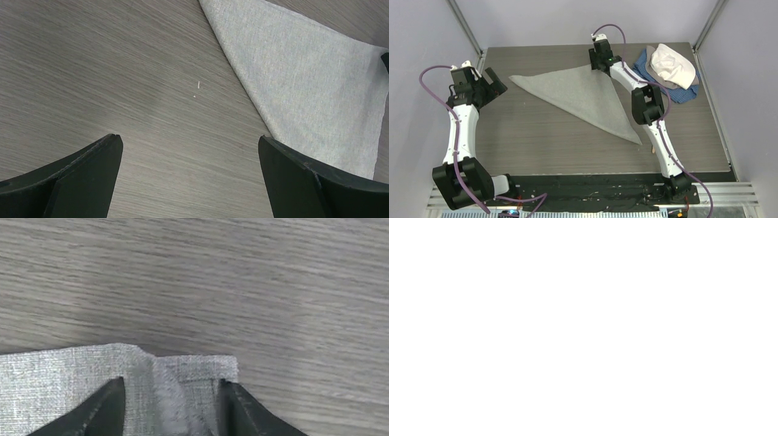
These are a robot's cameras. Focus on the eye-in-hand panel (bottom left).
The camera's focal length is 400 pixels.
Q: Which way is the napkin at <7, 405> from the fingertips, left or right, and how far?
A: It comes to 2.7 inches to the left.
